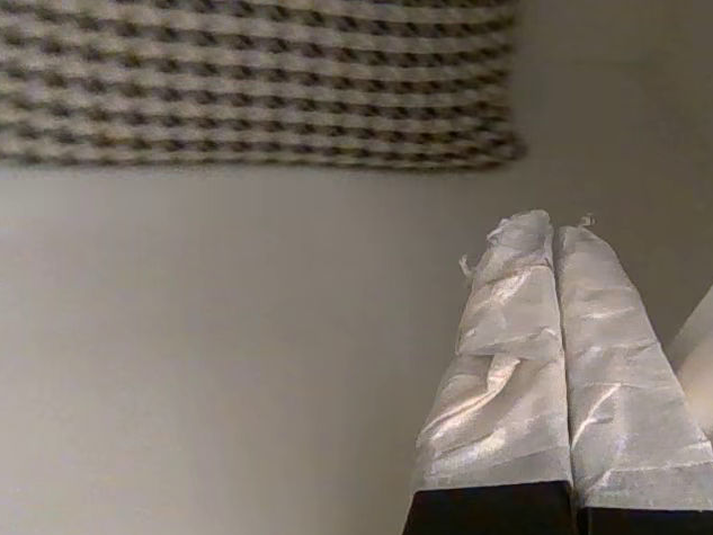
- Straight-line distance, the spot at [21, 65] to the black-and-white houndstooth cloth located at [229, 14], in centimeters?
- Around 15.5 cm, point to point.
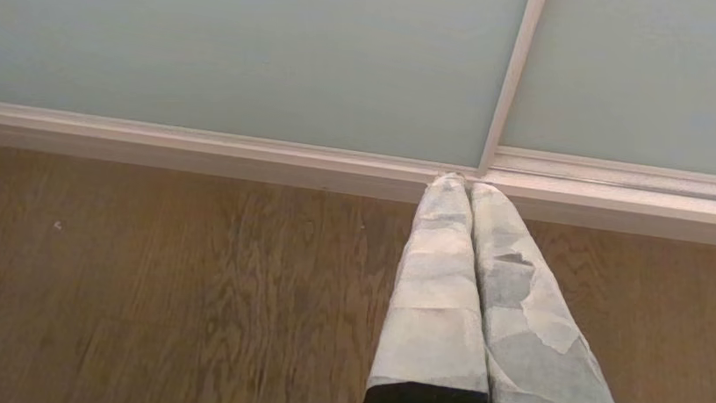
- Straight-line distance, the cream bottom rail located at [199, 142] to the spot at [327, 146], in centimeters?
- Around 17.8 cm, point to point.
